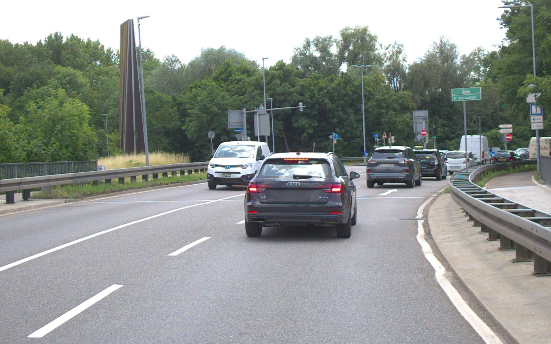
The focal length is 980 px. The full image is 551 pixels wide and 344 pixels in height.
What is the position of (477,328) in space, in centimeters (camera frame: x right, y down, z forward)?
(170, 134, 824)

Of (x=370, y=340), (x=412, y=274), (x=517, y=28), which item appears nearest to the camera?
(x=370, y=340)

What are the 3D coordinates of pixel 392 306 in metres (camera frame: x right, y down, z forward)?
(1.15, 1.34, 9.57)

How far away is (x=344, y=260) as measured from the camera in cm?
1340

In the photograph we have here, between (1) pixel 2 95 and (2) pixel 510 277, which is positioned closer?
(2) pixel 510 277

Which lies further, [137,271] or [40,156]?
[40,156]

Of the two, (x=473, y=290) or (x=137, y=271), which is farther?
(x=137, y=271)

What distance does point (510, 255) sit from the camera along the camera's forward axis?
12.7 metres

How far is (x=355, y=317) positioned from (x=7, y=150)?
29.7 m

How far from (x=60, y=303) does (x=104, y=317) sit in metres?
1.01

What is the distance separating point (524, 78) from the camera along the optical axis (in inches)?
2071

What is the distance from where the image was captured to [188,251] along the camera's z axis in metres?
14.6

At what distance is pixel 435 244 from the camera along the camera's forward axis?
1524 cm

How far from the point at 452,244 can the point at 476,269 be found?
2964 millimetres

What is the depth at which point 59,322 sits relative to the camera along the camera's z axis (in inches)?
339

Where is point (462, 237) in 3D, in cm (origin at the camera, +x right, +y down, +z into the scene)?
(299, 109, 1560)

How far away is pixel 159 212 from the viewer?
75.2 feet

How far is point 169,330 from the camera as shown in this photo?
831cm

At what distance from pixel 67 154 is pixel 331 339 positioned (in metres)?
30.7

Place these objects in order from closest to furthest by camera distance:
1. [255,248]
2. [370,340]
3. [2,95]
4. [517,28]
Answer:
[370,340]
[255,248]
[2,95]
[517,28]

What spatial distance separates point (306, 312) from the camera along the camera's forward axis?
9276 millimetres

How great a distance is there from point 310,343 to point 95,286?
3849 mm

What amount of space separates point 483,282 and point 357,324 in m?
2.60
